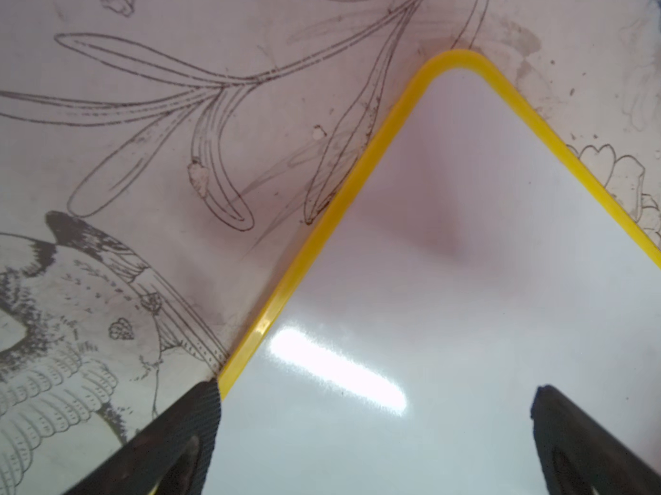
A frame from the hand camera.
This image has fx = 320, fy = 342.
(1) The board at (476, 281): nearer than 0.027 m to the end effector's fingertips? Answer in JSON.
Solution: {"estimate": false}
